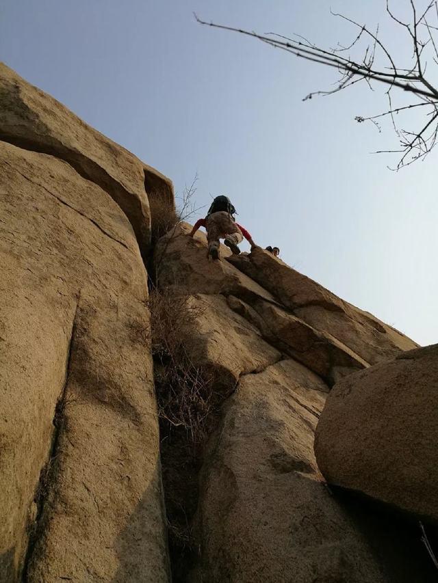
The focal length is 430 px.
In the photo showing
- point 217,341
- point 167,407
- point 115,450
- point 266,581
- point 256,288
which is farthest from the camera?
point 256,288

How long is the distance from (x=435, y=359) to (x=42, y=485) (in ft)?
8.14

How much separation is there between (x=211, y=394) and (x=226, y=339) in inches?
37.9

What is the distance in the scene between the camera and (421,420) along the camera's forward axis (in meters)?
2.47

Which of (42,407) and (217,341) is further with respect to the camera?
(217,341)

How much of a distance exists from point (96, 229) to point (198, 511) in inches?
125

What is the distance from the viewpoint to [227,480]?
3.19 meters

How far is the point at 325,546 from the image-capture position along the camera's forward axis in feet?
8.56

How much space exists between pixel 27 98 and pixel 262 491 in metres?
5.99

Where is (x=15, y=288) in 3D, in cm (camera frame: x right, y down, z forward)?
(-143, -2, 299)

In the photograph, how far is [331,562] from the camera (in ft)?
8.20

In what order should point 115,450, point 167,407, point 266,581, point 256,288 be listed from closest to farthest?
point 266,581
point 115,450
point 167,407
point 256,288

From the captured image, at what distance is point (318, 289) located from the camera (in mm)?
6820

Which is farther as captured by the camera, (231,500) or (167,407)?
(167,407)

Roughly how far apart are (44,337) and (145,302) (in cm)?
176

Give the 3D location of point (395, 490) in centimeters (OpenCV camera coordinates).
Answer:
(102, 115, 246)

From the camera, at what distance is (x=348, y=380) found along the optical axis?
319cm

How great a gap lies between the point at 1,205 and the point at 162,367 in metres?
2.14

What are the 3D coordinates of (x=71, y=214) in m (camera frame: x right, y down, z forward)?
(-1.63, -0.85, 4.71)

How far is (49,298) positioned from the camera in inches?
133

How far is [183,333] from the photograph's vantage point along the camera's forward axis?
462 cm

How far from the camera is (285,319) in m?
5.79

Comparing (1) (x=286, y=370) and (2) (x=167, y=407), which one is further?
(1) (x=286, y=370)
